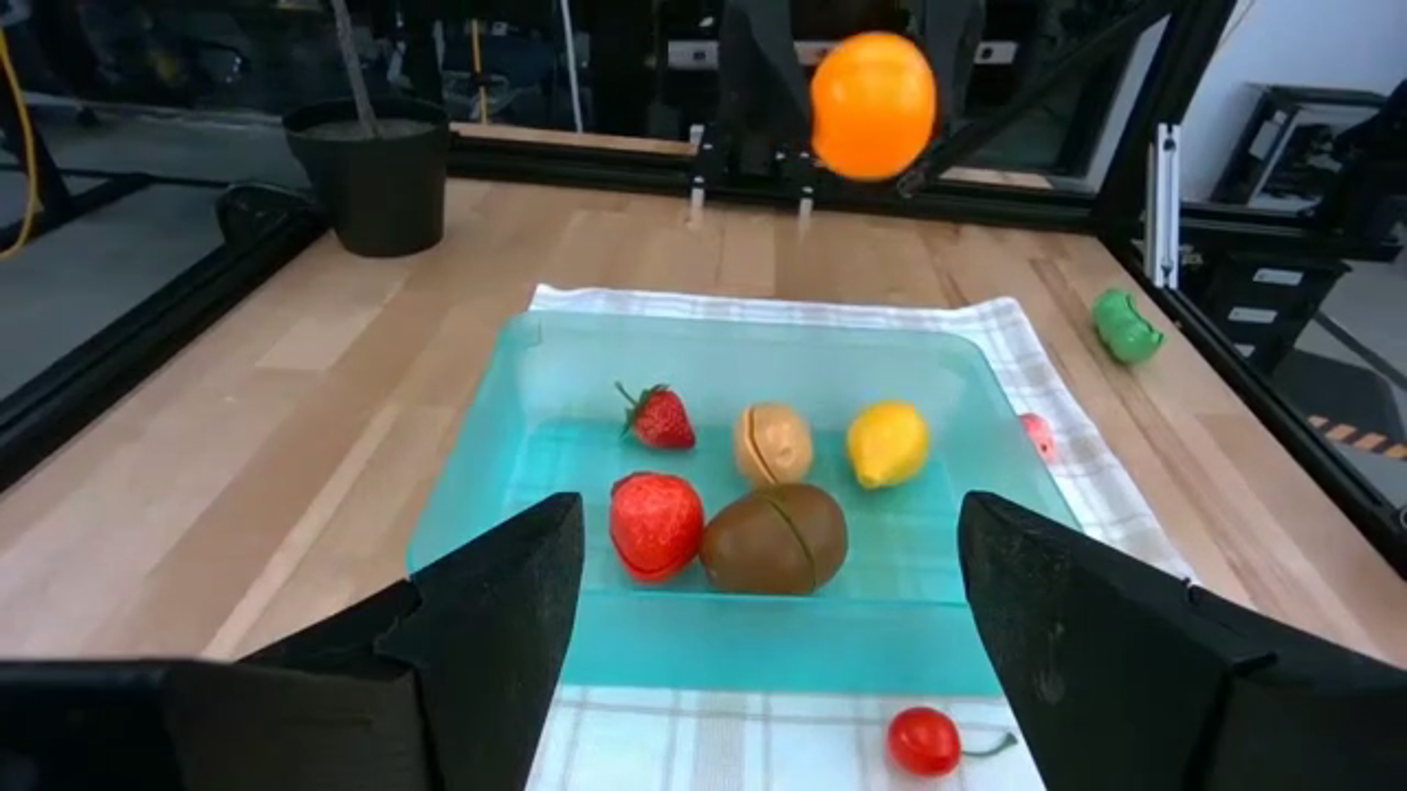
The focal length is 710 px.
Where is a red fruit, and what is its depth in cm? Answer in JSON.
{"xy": [656, 506], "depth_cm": 30.7}
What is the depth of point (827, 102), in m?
0.289
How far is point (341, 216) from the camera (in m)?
0.551
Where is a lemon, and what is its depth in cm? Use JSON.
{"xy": [887, 438], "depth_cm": 36.6}
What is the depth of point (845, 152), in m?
0.298
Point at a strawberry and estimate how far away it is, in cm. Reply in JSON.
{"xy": [656, 416], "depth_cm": 38.8}
